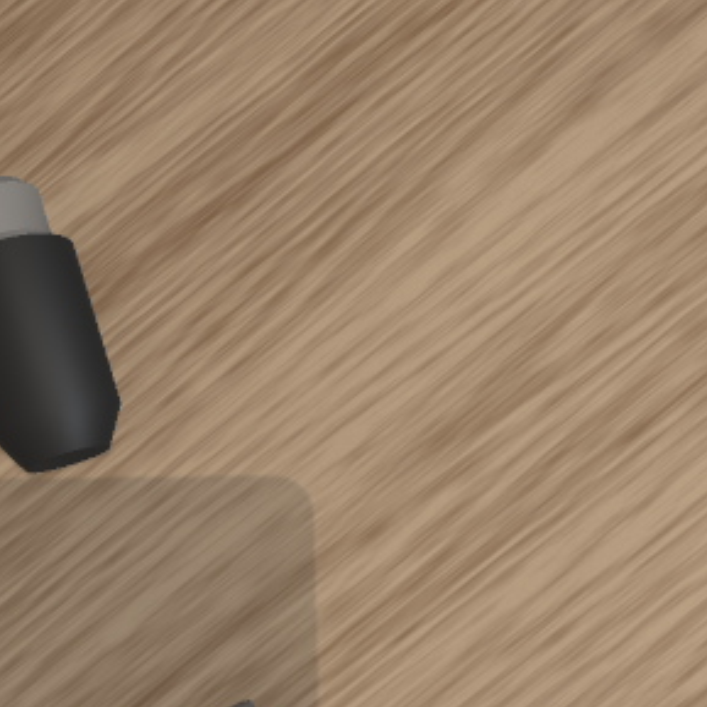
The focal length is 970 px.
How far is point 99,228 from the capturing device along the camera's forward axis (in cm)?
18.1

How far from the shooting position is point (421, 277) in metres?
0.179

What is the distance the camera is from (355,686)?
6.55 inches

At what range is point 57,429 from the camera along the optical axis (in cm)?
15.3

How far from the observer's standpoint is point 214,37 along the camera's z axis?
0.616ft

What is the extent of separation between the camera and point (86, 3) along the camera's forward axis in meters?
0.189

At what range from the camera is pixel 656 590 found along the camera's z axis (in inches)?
6.67

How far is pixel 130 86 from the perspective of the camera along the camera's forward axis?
0.186m
